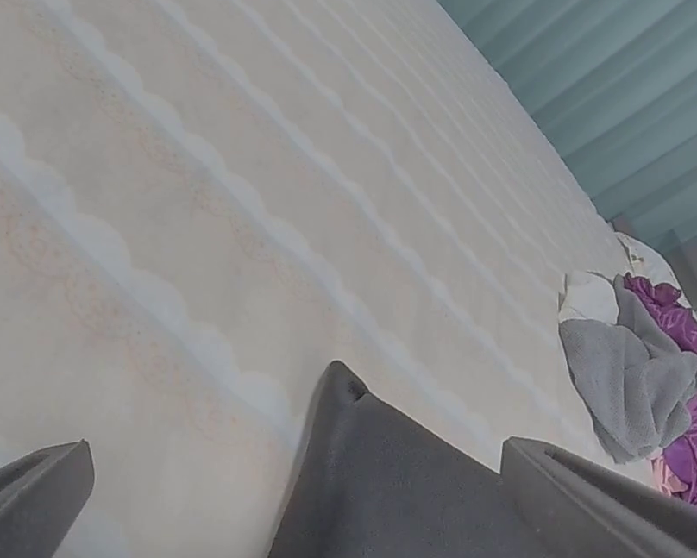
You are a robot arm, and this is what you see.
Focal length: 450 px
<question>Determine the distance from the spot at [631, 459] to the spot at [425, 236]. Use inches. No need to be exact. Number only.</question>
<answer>14</answer>
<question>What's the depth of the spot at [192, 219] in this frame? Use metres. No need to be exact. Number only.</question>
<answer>0.18</answer>
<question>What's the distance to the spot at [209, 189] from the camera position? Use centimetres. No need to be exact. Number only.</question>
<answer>20</answer>
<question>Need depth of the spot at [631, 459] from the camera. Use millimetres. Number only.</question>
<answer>424</answer>
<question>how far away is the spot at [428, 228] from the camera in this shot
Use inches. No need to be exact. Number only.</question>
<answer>13</answer>
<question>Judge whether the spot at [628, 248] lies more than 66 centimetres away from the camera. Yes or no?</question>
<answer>yes</answer>
